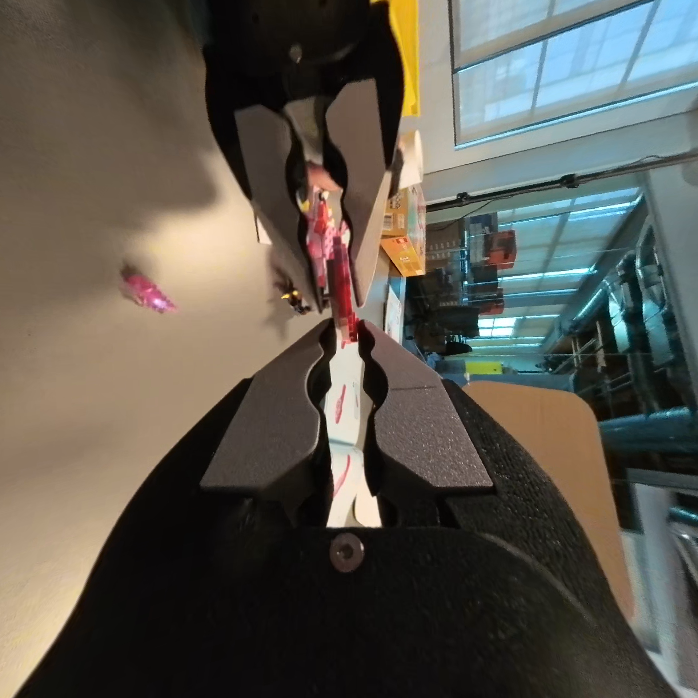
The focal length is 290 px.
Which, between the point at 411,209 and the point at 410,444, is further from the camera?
the point at 411,209

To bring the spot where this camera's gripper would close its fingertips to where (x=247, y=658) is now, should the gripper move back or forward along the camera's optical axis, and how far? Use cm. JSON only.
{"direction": "back", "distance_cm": 11.4}

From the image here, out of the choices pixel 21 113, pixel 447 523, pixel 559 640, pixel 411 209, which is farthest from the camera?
pixel 411 209

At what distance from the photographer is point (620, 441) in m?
4.077

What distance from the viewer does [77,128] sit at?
0.139 m

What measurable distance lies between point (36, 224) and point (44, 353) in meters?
0.055

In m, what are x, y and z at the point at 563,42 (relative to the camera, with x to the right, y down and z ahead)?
(1.694, -2.420, 2.311)

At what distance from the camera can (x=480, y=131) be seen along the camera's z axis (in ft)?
9.899

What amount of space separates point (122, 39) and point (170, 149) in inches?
1.98

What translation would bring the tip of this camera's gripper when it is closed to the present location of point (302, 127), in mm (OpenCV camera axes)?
(-26, -110, 10)

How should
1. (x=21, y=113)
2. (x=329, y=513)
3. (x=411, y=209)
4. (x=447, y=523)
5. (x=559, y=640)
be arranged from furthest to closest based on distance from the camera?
1. (x=411, y=209)
2. (x=329, y=513)
3. (x=21, y=113)
4. (x=447, y=523)
5. (x=559, y=640)

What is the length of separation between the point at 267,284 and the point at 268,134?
0.459 ft

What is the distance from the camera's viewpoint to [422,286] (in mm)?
4506

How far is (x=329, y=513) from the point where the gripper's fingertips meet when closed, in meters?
0.289

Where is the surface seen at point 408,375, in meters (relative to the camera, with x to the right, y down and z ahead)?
(0.020, 0.009, 0.097)

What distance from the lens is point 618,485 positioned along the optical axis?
140.00 inches

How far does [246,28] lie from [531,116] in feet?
12.777

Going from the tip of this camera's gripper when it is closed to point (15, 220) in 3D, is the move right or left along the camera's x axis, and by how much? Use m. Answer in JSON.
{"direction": "left", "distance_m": 0.136}

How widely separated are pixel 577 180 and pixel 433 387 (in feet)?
3.727

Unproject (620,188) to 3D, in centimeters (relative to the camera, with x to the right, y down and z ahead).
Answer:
(275.8, -162.5, 297.2)

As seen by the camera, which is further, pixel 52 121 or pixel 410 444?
pixel 52 121

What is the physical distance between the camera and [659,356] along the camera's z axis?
305.9 cm

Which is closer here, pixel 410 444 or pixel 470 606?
pixel 470 606

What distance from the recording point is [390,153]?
13.6 centimetres

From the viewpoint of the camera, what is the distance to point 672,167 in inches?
103.66

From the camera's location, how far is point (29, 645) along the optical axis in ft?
0.396

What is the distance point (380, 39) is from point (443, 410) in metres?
0.164
